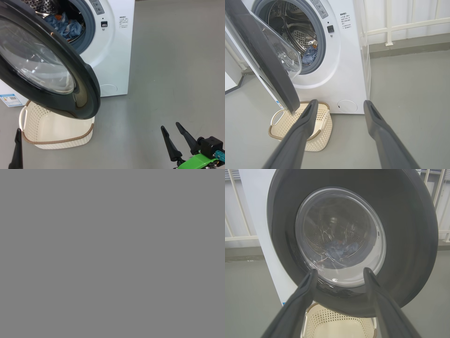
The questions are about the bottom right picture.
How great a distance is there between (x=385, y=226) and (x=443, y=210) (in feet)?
4.796

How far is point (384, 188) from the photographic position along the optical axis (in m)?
0.201

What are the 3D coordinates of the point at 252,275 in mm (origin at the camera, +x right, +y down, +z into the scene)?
(-665, 174, 912)

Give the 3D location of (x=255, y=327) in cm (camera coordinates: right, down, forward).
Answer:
(-40.7, 36.6, 57.1)

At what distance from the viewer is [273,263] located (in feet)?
1.515

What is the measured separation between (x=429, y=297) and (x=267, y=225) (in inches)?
37.45

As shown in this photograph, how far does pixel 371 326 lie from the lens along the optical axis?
45.7 cm

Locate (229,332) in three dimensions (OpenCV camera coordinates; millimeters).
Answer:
(-520, 381, 542)

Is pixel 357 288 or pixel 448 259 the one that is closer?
pixel 357 288

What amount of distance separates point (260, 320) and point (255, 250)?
75.8cm

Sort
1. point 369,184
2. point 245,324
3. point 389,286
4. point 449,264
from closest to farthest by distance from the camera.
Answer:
point 369,184 < point 389,286 < point 245,324 < point 449,264

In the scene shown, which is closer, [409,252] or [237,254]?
[409,252]

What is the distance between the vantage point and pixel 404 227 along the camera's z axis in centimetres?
20.9

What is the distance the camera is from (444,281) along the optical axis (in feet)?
2.632

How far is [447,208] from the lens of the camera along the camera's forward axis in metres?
1.139

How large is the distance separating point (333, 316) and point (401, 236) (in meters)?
0.515

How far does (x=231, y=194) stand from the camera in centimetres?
91.0

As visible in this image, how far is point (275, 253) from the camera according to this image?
1.413 feet

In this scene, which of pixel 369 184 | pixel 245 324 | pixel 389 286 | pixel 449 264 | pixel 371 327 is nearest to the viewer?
pixel 369 184

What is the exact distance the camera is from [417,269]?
0.726 feet

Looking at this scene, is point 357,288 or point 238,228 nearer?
point 357,288

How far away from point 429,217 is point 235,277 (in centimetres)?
121.1

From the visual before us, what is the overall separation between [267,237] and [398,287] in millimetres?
443
